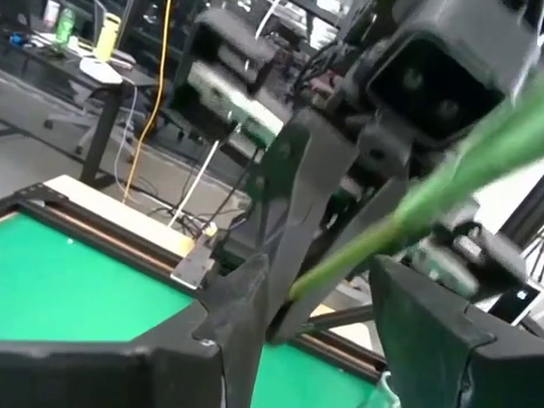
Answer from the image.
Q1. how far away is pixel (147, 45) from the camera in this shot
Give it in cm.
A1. 304.7 centimetres

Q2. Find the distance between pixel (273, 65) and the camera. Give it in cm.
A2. 15.5 centimetres

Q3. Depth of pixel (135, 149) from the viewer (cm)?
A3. 277.3 centimetres

